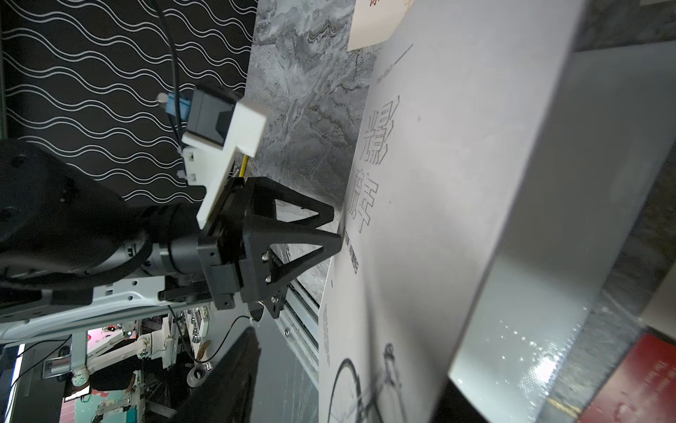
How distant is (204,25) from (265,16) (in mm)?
159

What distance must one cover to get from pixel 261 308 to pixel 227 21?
605mm

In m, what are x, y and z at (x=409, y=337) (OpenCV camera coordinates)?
(0.025, 0.037, 0.071)

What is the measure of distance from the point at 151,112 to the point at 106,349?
3.294ft

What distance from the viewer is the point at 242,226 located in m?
0.174

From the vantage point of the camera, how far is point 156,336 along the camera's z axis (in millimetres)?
1078

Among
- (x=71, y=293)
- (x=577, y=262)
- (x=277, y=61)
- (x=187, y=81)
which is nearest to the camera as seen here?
(x=577, y=262)

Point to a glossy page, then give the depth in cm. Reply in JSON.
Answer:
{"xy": [548, 256], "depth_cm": 14.8}

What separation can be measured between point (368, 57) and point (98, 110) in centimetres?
54.0

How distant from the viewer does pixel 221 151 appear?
6.23 inches

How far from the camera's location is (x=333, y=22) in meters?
0.319

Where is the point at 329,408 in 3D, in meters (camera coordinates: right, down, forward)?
(0.001, 0.116, 0.145)

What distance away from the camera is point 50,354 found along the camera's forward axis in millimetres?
639

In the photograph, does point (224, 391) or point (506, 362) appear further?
point (506, 362)

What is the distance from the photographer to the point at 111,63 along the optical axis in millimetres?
459

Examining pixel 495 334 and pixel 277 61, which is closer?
pixel 495 334

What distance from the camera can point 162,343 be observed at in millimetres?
1073

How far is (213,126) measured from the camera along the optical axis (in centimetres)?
15.3
